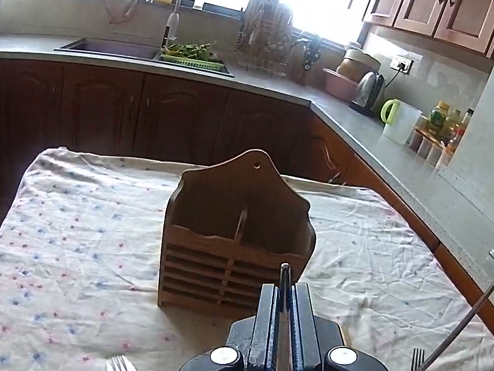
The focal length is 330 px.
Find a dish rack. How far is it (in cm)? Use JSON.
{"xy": [220, 242], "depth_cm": 30.7}
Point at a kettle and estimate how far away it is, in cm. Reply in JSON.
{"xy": [365, 103], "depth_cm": 152.7}
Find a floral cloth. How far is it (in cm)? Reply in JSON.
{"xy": [63, 295], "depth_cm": 30.3}
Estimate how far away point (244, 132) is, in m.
1.40
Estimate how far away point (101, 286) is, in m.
0.34
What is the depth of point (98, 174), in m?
0.52
